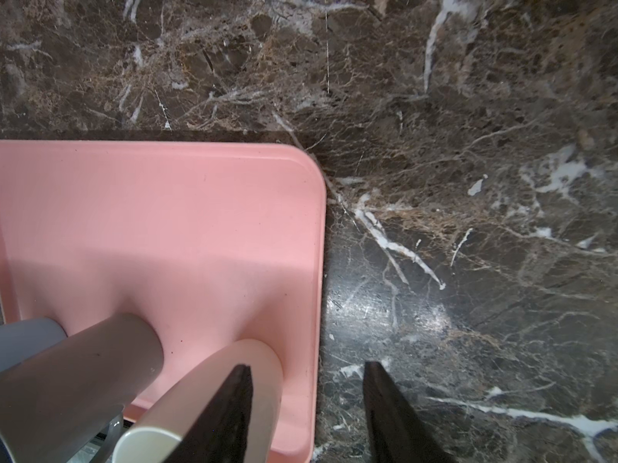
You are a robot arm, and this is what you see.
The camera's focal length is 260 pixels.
Question: Give the depth of the spot at 580,359 relative to the camera. Roughly is fine.
Answer: Approx. 7 inches.

Question: What is the depth value of the spot at 474,176? Roughly is fine.
Answer: Approx. 7 inches.

Question: The spot at 615,257 — depth? Roughly is fine.
Answer: Approx. 6 inches.

Question: What is the depth value of the spot at 138,159? Roughly is fine.
Answer: Approx. 9 inches.

